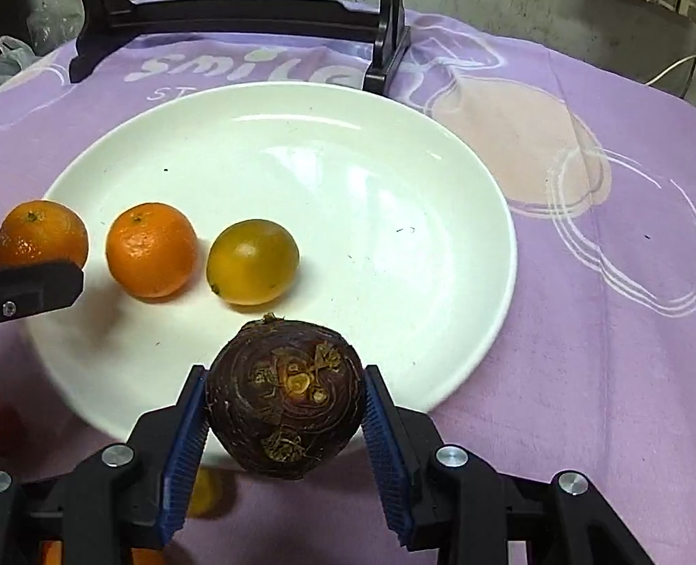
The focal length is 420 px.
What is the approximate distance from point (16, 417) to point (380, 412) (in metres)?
0.163

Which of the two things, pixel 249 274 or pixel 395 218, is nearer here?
pixel 249 274

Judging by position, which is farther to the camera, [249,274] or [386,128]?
[386,128]

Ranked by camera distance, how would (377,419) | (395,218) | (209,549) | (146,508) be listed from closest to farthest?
(146,508), (377,419), (209,549), (395,218)

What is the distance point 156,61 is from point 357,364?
1.359ft

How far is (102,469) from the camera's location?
0.066m

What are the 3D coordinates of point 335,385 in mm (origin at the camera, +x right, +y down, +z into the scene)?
(-3, 26, 106)

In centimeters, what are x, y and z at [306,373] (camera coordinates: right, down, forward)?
(-1.0, 2.3, 10.5)

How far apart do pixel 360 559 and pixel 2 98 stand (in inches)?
21.38

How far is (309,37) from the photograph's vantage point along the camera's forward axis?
1.262 ft

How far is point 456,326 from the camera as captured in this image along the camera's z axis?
0.178m

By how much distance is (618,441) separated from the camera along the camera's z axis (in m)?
0.161

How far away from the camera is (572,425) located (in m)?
0.169

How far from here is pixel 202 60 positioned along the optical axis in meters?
0.360

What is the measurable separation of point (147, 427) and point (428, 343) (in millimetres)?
124

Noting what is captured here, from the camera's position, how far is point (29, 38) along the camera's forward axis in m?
0.979

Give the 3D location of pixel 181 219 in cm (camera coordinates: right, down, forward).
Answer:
(-7.5, -2.9, 17.9)

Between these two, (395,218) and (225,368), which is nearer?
(225,368)

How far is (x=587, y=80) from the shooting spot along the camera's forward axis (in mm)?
356

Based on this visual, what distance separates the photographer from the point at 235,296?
17.6cm

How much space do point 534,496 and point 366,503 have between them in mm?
91

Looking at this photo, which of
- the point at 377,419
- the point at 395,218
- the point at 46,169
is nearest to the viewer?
the point at 377,419

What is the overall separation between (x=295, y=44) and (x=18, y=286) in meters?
0.371
